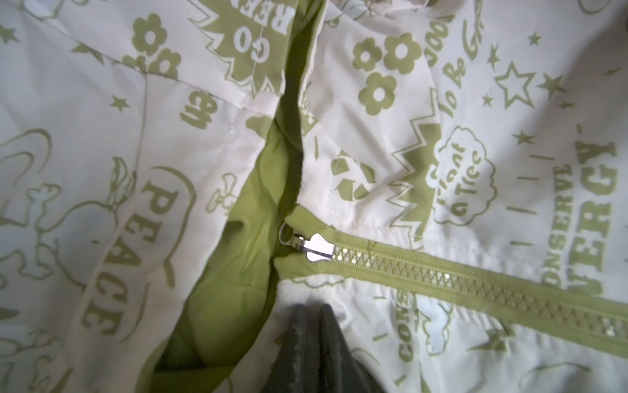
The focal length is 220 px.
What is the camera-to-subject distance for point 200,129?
0.083 metres

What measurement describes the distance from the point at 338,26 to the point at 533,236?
4.64 inches

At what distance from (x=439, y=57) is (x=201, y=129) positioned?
0.104 meters

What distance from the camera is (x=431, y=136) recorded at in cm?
9.6

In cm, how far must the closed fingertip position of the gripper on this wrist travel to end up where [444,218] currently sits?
7.3

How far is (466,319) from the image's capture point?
0.093m

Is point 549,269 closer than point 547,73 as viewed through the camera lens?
Yes

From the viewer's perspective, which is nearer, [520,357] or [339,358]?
[339,358]

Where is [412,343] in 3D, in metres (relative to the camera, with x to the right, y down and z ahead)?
(0.041, 0.058, 0.091)

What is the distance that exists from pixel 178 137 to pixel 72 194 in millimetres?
43

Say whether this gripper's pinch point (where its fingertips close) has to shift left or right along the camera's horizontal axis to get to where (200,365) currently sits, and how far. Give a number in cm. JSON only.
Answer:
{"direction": "left", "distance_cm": 4.3}

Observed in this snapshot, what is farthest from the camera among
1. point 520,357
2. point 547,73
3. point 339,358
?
point 547,73

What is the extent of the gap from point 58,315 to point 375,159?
13.0cm

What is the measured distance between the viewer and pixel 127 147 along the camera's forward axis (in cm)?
8.6

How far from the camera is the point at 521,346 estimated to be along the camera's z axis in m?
0.087

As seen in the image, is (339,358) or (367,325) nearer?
(339,358)

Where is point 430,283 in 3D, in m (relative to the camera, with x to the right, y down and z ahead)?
(0.051, 0.036, 0.094)

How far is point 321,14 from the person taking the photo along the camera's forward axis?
10.4cm

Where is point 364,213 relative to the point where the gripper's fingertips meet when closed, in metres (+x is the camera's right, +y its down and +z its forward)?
(0.023, -0.042, 0.005)

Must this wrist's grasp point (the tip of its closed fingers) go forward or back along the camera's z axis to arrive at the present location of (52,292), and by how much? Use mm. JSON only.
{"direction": "back", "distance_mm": 19}

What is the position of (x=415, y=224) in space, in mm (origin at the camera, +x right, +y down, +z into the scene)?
(46, 13, 99)

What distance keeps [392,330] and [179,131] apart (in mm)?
113

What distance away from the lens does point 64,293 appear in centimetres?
7.6

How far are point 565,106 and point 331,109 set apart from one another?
0.119 metres

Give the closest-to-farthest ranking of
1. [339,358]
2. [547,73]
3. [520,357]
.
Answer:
[339,358], [520,357], [547,73]

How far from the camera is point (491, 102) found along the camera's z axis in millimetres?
111

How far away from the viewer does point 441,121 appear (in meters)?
0.096
